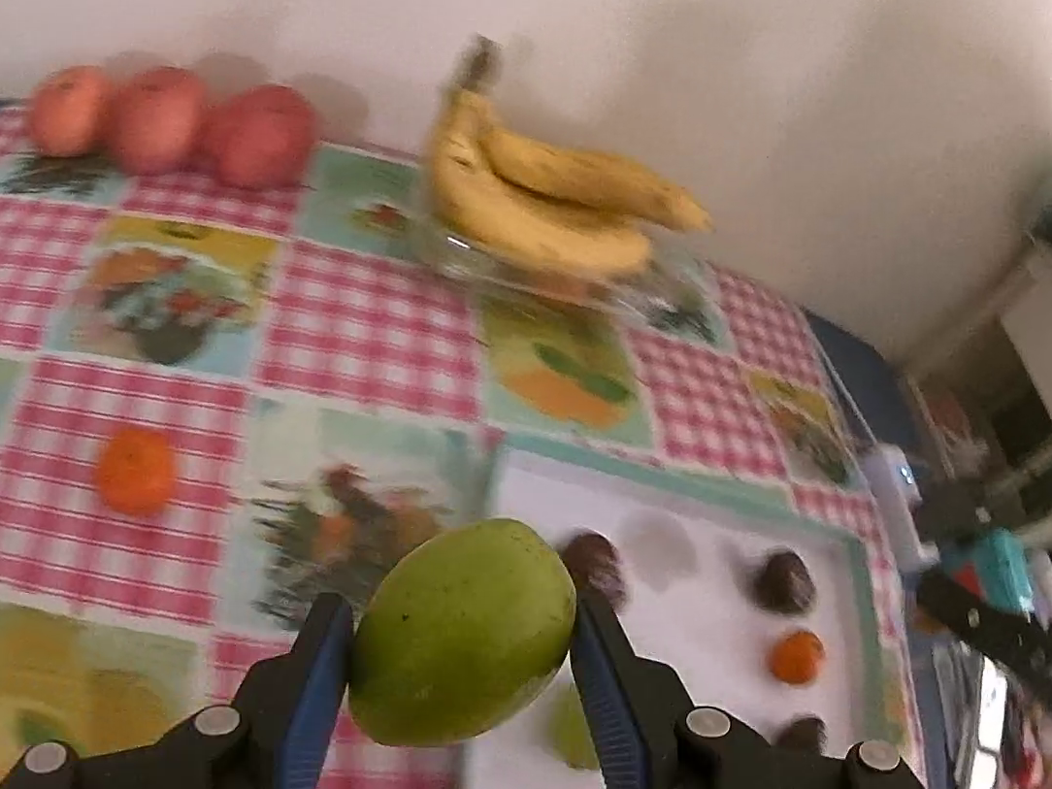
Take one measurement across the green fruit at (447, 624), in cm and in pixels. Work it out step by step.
Physical size: about 3.7 cm
Edges: (404, 558), (508, 717)
Apparent size = sqrt((508 - 404)^2 + (717 - 558)^2) = 190 px
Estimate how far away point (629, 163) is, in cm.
35.6
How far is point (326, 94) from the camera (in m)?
0.396
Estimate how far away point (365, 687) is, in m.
0.107
